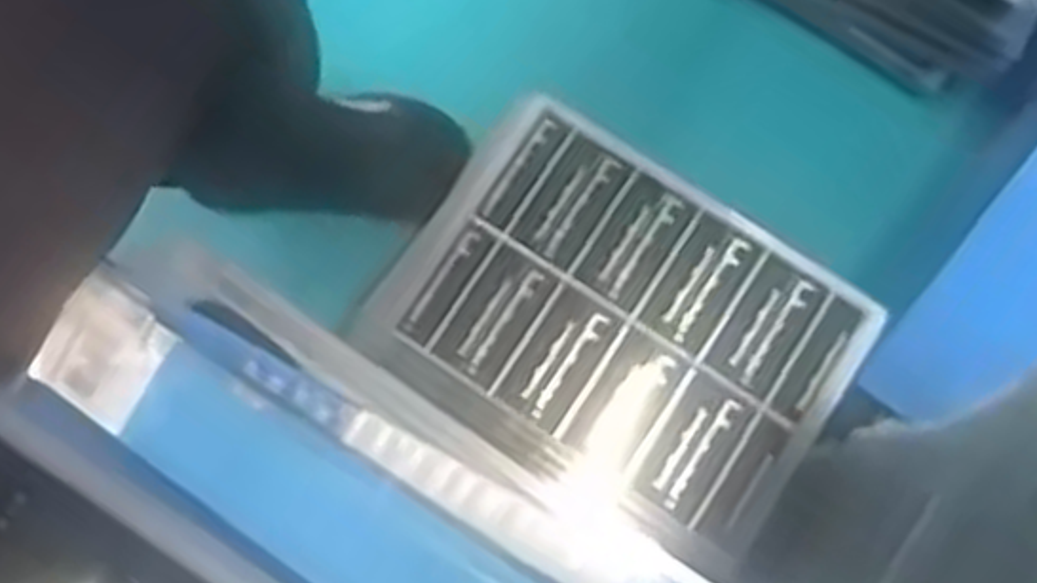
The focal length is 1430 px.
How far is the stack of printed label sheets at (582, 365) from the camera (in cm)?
94.2
